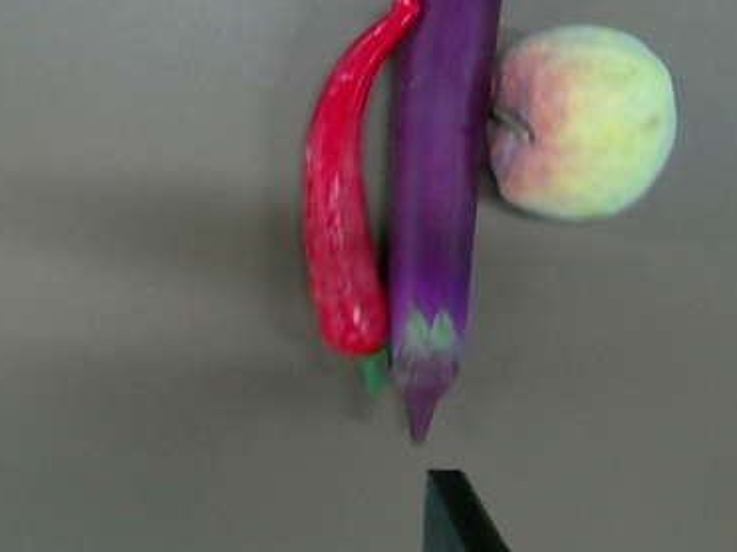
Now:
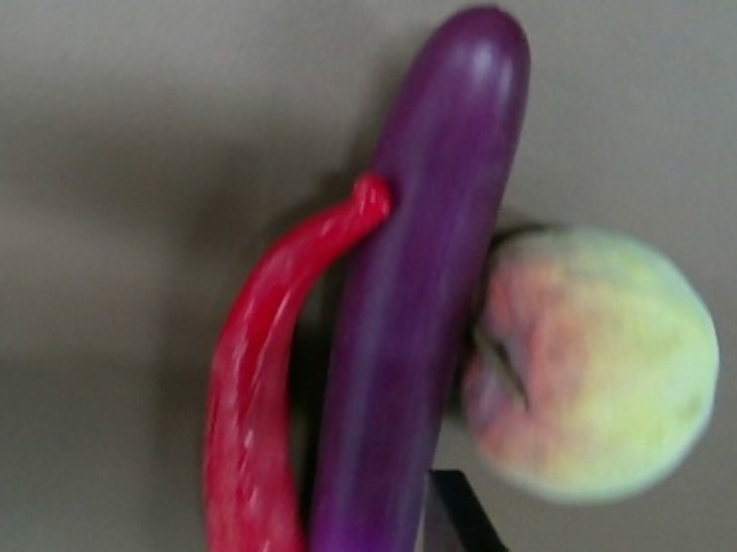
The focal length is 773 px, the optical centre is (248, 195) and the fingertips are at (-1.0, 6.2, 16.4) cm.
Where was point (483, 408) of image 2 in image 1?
[506, 158]
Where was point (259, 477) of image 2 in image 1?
[345, 229]
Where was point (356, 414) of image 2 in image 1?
[412, 172]
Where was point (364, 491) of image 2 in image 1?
[424, 234]
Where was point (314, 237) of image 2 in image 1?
[369, 39]
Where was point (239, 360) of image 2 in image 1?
[323, 138]
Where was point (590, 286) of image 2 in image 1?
[569, 47]
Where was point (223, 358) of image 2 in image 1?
[311, 146]
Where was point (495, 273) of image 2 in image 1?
[504, 59]
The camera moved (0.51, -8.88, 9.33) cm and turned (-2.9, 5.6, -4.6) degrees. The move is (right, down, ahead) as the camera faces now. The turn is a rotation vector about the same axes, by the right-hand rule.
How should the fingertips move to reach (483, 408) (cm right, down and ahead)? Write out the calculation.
Match in image 1: (506, 158)
Lens distortion: small
With the camera's turn undone = (506, 158) rotated by (2.9, -5.6, 4.6) degrees = (429, 138)
Parallax in y = 138 - 408 = -270 px
Pixels from centre = 138 - 195 = -57 px
Depth = (focal length · move down - pixels from centre · move ahead) / parallax = (773 · (-8.88) - (-57) · 9.33) / (-270) = (-6864.24 - (-531.81)) / (-270) = -6332.43 / (-270) = 23.5 cm
Right of the camera = (x - centre x) · depth / focal length = (483 - 248) · 23.5 / 773 = 7.1 cm
Down from the camera = (y - centre y) · depth / focal length = (408 - 195) · 23.5 / 773 = 6.5 cm
From the fingertips = (right, down, depth) - fingertips = (7.1, 6.5, 23.5) - (-1.0, 6.2, 16.4) = (8.1, 0.3, 7.1) cm
If I closed now, would that point be between the fingertips? no
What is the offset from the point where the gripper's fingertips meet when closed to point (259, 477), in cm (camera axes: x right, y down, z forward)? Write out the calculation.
Match in image 1: (345, 229)
Lens distortion: small
With the camera's turn undone = (345, 229) rotated by (2.9, -5.6, 4.6) degrees = (268, 194)
Parallax in y = 194 - 477 = -283 px
Pixels from centre = 194 - 195 = -1 px
Depth = (focal length · move down - pixels from centre · move ahead) / parallax = (773 · (-8.88) - (-1) · 9.33) / (-283) = (-6864.24 - (-9.33)) / (-283) = -6854.91 / (-283) = 24.2 cm
Right of the camera = (x - centre x) · depth / focal length = (259 - 248) · 24.2 / 773 = 0.3 cm
Down from the camera = (y - centre y) · depth / focal length = (477 - 195) · 24.2 / 773 = 8.8 cm
From the fingertips = (right, down, depth) - fingertips = (0.3, 8.8, 24.2) - (-1.0, 6.2, 16.4) = (1.3, 2.6, 7.8) cm
If I closed now, would that point be between the fingertips? no
